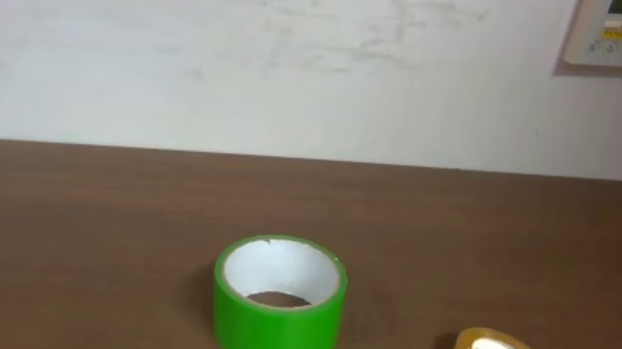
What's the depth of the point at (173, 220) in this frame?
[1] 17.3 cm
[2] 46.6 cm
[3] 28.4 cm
2
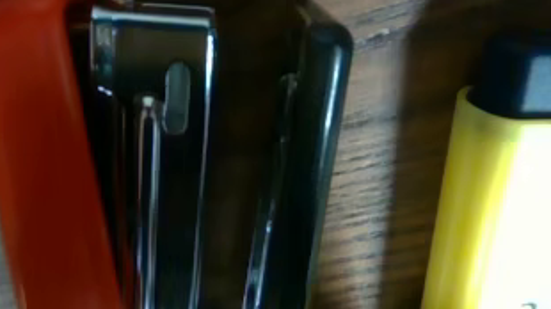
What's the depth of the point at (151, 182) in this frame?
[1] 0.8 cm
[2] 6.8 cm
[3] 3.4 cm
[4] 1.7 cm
2
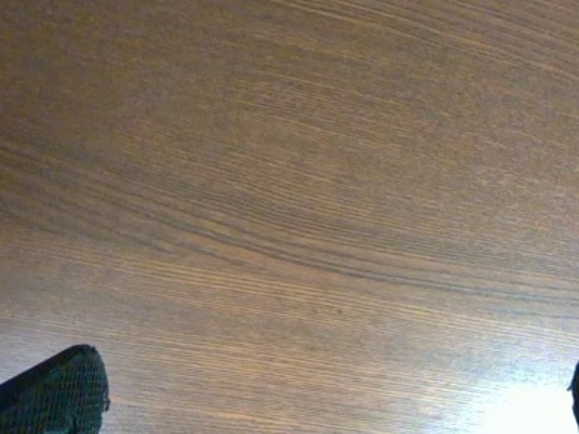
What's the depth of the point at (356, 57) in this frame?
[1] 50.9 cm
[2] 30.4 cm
2
